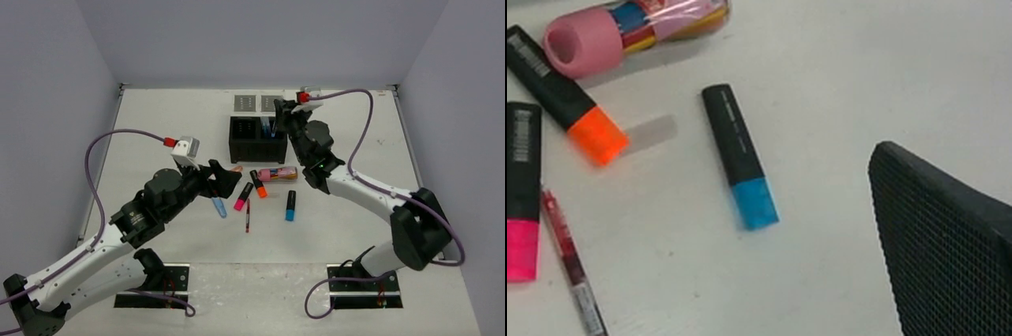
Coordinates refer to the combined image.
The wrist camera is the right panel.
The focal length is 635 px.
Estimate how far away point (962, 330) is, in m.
0.099
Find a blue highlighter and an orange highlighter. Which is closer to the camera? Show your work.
Blue highlighter: at (741, 163), depth ≈ 43.8 cm
Orange highlighter: at (569, 106), depth ≈ 39.2 cm
Comparison: 39.2 < 43.8
Answer: orange highlighter
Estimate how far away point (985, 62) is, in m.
0.644
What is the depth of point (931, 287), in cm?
11.3
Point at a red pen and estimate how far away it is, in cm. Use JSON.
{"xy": [581, 291], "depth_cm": 36.1}
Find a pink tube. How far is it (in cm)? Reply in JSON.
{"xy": [640, 22], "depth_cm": 41.1}
